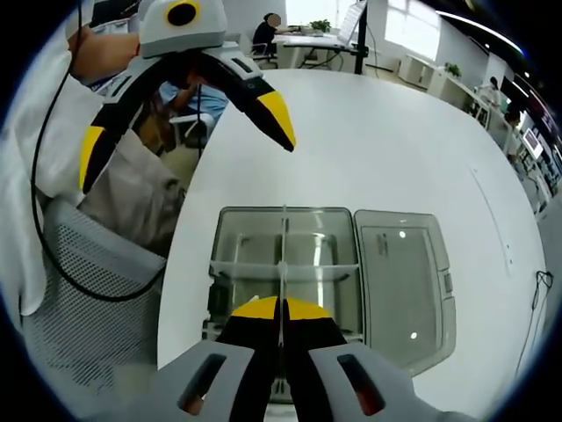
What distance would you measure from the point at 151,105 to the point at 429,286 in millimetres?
1205

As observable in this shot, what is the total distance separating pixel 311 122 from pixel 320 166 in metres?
0.117

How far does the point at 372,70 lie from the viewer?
9.244 feet

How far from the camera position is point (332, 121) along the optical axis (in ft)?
1.001

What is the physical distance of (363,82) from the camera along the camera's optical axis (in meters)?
0.450

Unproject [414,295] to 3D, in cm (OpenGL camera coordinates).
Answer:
(12.7, -7.7, -13.1)

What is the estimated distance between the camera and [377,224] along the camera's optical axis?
162 millimetres

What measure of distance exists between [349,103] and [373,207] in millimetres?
290

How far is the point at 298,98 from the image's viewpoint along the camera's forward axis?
1.184ft

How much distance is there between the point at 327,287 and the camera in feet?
0.536

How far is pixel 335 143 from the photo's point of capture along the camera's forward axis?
0.270 meters

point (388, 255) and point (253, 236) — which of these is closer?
point (388, 255)

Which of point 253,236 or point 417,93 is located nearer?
point 253,236

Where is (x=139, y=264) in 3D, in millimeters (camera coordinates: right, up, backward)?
(-157, -54, -155)

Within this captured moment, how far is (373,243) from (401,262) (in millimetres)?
37

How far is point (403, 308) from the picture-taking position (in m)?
0.127

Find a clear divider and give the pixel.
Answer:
(283, 242)

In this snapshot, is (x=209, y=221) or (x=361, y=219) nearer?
(x=361, y=219)
